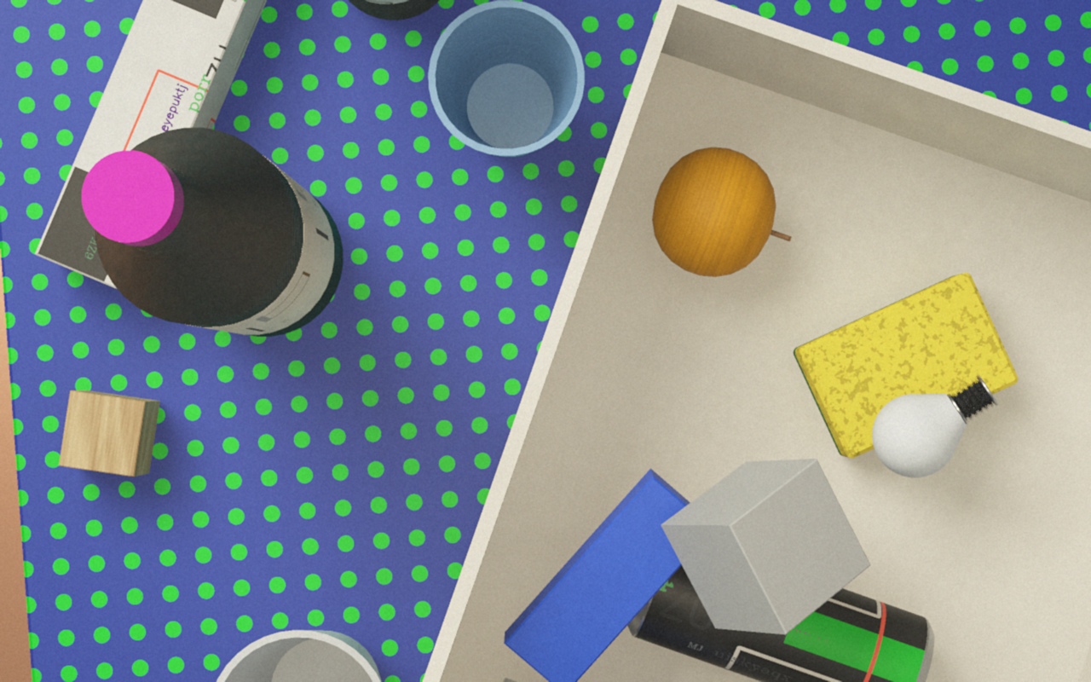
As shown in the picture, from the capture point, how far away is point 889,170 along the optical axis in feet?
3.024

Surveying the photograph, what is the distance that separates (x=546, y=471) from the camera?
36.16 inches

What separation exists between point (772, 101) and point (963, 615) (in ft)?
0.860

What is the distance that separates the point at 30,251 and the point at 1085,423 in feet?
1.682

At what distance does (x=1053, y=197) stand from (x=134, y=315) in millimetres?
445

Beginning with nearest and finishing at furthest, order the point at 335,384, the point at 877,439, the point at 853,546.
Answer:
1. the point at 853,546
2. the point at 877,439
3. the point at 335,384

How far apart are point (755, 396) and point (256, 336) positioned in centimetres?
24.0

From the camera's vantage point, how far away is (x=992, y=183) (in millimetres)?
922

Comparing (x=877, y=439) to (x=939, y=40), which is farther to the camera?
(x=939, y=40)

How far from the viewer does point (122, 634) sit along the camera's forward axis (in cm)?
92.0

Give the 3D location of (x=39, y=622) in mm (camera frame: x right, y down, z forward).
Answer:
(-242, 135, 920)

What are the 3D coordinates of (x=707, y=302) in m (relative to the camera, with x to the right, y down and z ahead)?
(0.078, -0.019, 0.920)

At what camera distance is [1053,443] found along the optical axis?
91.9 centimetres

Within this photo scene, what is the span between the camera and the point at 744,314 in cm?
92.0

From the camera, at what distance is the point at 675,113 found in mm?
922

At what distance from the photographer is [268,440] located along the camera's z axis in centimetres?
92.2
